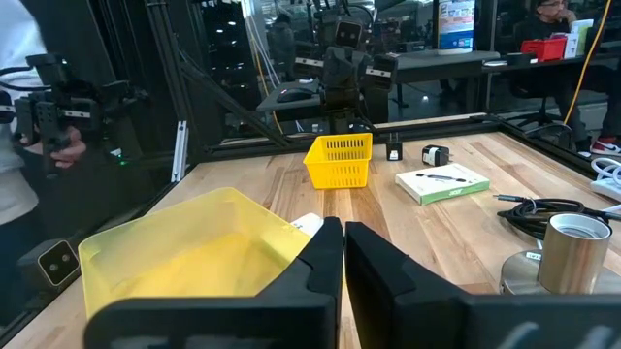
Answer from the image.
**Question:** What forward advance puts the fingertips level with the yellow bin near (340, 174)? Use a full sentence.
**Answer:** The yellow bin near (340, 174) lies ahead of the gripper tips, along the gripper axis, by 0.416 m.

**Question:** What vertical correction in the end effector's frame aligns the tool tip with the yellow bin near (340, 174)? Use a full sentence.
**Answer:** The up/down move of the end effector in its own frame that lines it up with the yellow bin near (340, 174) is 0.134 m down.

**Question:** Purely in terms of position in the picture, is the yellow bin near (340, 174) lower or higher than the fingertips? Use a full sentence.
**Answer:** In the picture, the yellow bin near (340, 174) appears higher than the fingertips.

